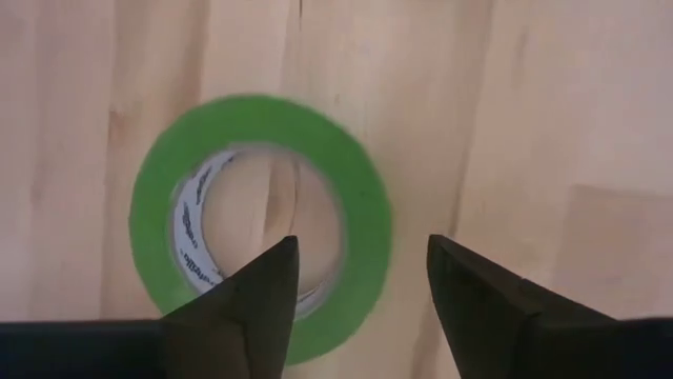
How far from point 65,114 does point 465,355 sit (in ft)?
0.72

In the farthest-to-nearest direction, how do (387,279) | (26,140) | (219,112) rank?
(26,140), (387,279), (219,112)

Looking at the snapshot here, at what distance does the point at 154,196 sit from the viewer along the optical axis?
15.1cm

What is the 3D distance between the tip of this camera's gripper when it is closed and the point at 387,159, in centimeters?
6.5

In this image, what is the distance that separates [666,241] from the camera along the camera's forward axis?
149mm

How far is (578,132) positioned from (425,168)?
6.8 centimetres

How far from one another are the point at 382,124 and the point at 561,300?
112 millimetres

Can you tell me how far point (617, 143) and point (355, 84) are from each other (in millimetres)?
119

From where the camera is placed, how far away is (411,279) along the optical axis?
6.54 inches

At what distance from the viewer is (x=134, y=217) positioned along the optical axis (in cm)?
15.4

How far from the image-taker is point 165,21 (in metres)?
0.17

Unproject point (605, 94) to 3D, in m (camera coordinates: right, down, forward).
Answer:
(0.118, -0.043, 0.147)

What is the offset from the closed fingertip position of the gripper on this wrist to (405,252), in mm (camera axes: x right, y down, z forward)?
(24, 11, 56)

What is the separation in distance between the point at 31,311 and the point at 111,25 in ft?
0.56

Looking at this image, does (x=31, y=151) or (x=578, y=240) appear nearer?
(x=578, y=240)

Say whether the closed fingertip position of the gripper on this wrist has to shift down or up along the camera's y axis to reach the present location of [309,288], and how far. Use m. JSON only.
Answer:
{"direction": "down", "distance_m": 0.031}

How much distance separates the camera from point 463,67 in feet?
0.51

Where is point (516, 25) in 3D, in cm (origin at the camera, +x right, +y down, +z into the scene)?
(8.1, -7.3, 14.9)

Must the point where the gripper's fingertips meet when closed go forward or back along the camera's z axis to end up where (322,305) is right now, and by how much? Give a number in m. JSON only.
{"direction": "forward", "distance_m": 0.039}

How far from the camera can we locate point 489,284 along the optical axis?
2.80 inches

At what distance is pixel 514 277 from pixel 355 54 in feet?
0.40

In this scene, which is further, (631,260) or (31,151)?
(31,151)

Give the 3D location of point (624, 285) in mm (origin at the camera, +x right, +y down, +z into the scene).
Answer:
(132, 43, 153)

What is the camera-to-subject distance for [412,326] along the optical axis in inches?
6.62

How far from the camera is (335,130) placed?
14.2 cm

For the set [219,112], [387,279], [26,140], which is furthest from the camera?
[26,140]

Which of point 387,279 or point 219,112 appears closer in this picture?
point 219,112
